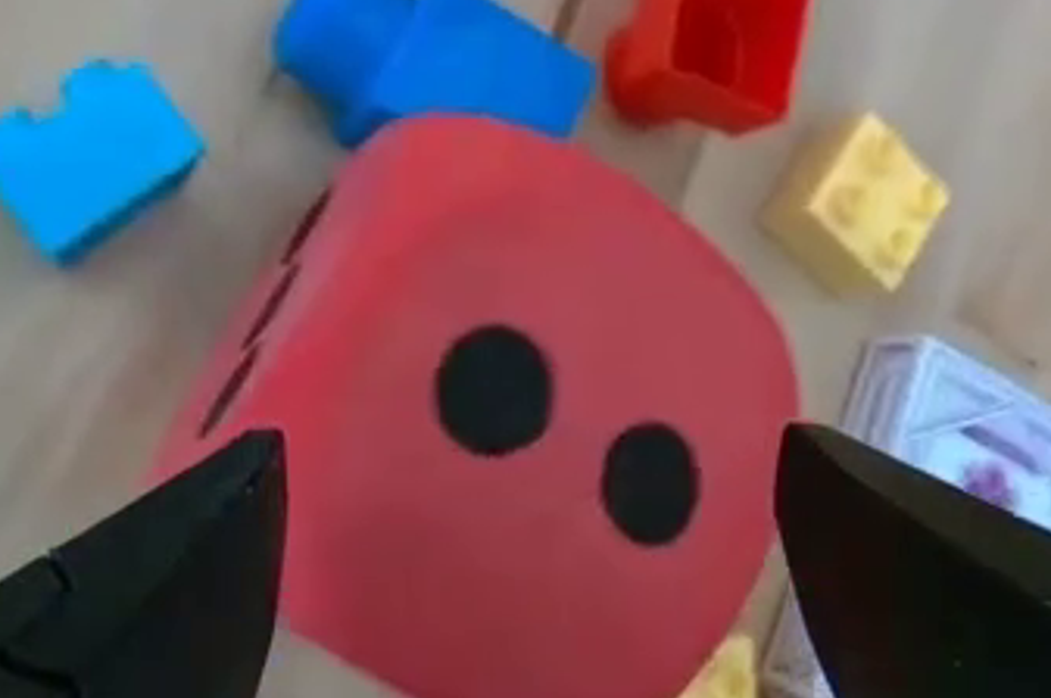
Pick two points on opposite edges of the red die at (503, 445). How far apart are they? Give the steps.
Real span ≈ 7.7 cm
Opposite edges: (362, 669), (658, 200)
Apparent span = √((658 − 362)² + (669 − 200)²) = 555 px
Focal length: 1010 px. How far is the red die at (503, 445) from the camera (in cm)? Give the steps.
Depth = focal length × real span ÷ apparent span = 1010 × 7.7 ÷ 555 = 14.0 cm
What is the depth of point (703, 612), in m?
0.146
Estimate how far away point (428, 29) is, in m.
0.190
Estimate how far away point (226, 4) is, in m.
0.209
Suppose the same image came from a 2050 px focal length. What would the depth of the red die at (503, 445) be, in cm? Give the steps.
Depth = focal length × real span ÷ apparent span = 2050 × 7.7 ÷ 555 = 28.4 cm
